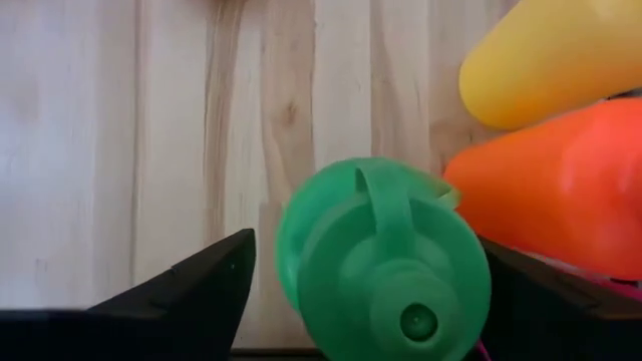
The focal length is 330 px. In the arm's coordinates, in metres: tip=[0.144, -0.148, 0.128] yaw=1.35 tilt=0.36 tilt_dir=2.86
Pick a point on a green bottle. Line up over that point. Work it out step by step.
Green bottle: pixel (384, 275)
Going straight down, the gripper lands at: (353, 240)
Gap right in the picture: about 0.002 m
Gap up in the picture: about 0.000 m
Picture right, in the arm's axes = (cos(yaw), sin(yaw)) = (cos(1.35), sin(1.35)) = (0.219, 0.976)
Picture up, in the arm's axes = (-sin(yaw), cos(yaw)) = (-0.976, 0.219)
Move = gap right * picture right + gap up * picture up = 0.002 * (0.219, 0.976) + 0.000 * (-0.976, 0.219) = (0.000, 0.002) m
Target = tip + move = (0.144, -0.148) + (0.000, 0.002) = (0.144, -0.146) m
Distance to move = sqrt(0.000^2 + 0.002^2) = 0.002 m
Already lined up (within 0.02 m)? 0.002 < 0.02, so yes
